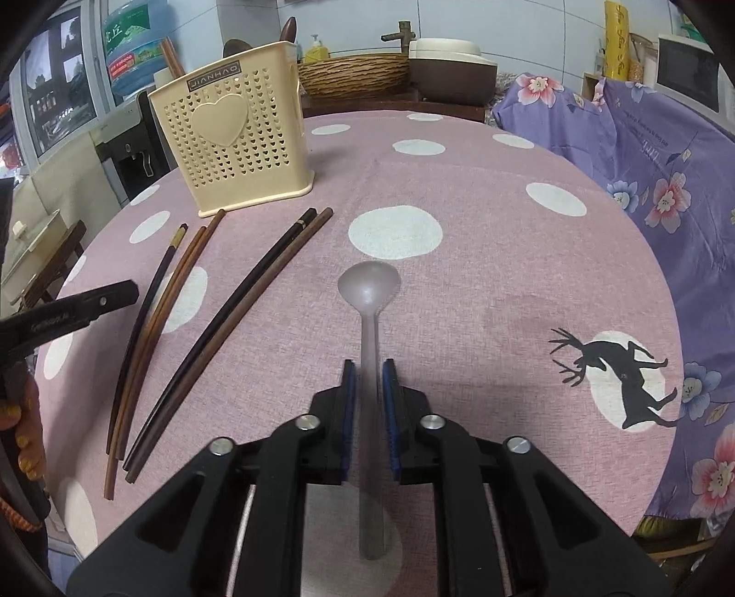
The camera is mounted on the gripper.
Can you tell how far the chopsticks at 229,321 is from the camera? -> Its depth is about 16 cm.
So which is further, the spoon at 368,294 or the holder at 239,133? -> Farther: the holder
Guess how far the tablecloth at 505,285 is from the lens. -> I'd estimate 16 cm.
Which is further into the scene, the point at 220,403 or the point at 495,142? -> The point at 495,142, by depth.
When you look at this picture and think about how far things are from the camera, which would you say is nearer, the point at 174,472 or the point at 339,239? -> Closer: the point at 174,472
